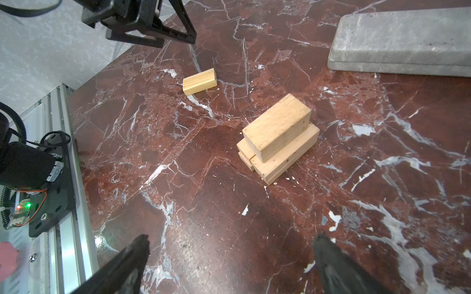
**Question:** If the pale block at [202, 81] were slid right in the camera's view with the gripper held still, would the two get closer?
**Answer:** yes

**Question:** If a function returns true when its first argument is farther from the camera, does `check(the pale block at [202, 81], the speckled grey slab at [416, 42])` return true?
**Answer:** yes

**Question:** Seen from the camera, which direction should I sweep my arm to get from the pale block at [202, 81] over to the speckled grey slab at [416, 42]: right or left?
**Answer:** right

**Question:** In the OpenGL convention, where the camera looks down the negative z axis, which object has the more negative z value, the pale block at [202, 81] or the speckled grey slab at [416, 42]?
**Answer:** the pale block

